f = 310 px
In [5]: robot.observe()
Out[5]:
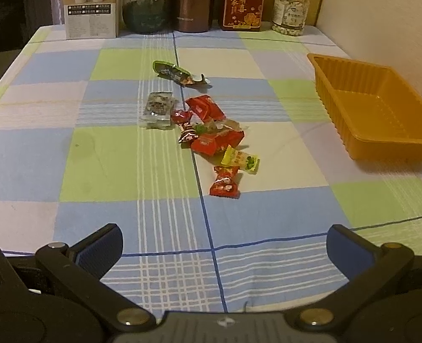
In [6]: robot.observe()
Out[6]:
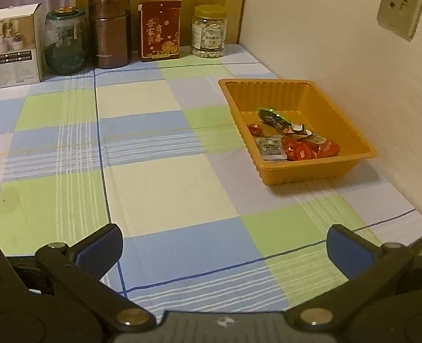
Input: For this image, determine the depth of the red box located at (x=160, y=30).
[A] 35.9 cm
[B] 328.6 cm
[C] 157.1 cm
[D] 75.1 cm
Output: D
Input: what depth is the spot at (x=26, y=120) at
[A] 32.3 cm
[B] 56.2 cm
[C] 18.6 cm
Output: B
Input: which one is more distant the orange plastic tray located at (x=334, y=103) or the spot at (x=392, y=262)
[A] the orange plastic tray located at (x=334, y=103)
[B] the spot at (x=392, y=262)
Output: A
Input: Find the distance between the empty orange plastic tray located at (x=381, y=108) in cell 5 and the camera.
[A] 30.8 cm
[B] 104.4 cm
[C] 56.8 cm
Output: C
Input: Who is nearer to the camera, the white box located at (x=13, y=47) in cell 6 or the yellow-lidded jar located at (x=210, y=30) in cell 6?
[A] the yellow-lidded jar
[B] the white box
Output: B
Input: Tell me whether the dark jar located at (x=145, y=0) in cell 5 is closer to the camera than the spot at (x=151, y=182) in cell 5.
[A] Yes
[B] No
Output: B
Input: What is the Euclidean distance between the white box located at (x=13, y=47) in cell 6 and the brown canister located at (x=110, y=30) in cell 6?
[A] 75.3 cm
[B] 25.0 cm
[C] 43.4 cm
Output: B
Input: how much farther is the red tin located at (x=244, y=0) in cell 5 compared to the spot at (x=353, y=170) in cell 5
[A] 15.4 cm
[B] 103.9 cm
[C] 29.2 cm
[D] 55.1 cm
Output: C
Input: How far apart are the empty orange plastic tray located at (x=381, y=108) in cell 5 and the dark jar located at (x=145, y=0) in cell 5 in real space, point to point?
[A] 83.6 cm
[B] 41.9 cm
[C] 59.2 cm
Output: C
